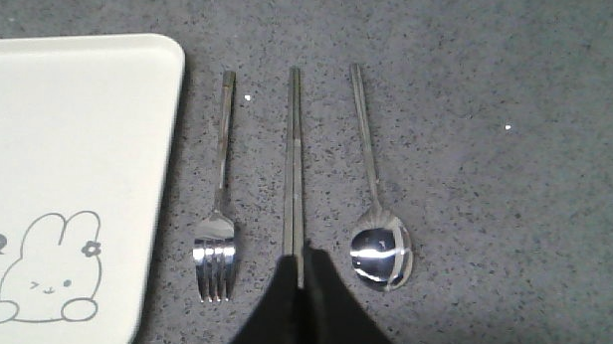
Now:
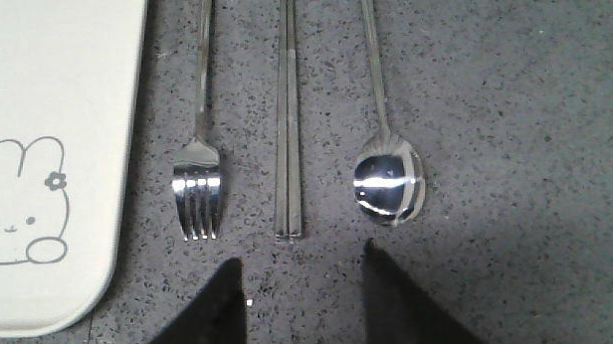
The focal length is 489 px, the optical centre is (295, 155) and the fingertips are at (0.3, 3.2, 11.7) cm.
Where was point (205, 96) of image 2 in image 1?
[223, 177]
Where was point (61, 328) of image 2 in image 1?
out of view
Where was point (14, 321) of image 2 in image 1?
out of view
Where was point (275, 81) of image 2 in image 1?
[283, 165]
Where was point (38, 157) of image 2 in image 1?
[77, 228]
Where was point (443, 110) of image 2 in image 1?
[426, 191]
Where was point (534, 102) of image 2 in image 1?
[505, 185]
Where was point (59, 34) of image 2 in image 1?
[102, 126]
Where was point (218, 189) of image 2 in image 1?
[232, 256]
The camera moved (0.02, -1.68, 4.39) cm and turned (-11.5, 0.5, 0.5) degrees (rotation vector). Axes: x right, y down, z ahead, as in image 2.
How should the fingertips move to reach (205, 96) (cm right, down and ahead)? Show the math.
Same point in image 1: (223, 177)
Lens distortion: small
Without the rotation = (223, 177) rotated by (11.5, -0.5, -0.5) degrees = (218, 79)
Disparity in y = 79 - 96 = -17 px
Pixels from centre = 79 - 155 = -76 px
Depth = (focal length * move down - pixels from centre * move ahead) / disparity = (489 * (-1.68) - (-76) * 4.39) / (-17) = (-821.52 - (-333.64)) / (-17) = -487.88 / (-17) = 28.7 cm
Right of the camera = (x - centre x) * depth / focal length = (205 - 295) * 28.7 / 489 = -5.3 cm
Down from the camera = (y - centre y) * depth / focal length = (96 - 155) * 28.7 / 489 = -3.5 cm
Offset = (right, down, depth) - fingertips = (-5.3, -3.5, 28.7) - (0.3, 3.2, 11.7) = (-5.6, -6.7, 17.0) cm
Between the fingers? no
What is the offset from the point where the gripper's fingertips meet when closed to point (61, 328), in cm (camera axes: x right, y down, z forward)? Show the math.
Same point in image 1: out of view, so can't triangulate
Depth: about 22.2 cm
Right of the camera = (x - centre x) * depth / focal length = (61 - 295) * 22.2 / 489 = -10.6 cm
Down from the camera = (y - centre y) * depth / focal length = (328 - 155) * 22.2 / 489 = 7.9 cm
Offset = (right, down, depth) - fingertips = (-10.6, 7.9, 22.2) - (0.3, 3.2, 11.7) = (-10.9, 4.7, 10.5) cm
Between the fingers? no
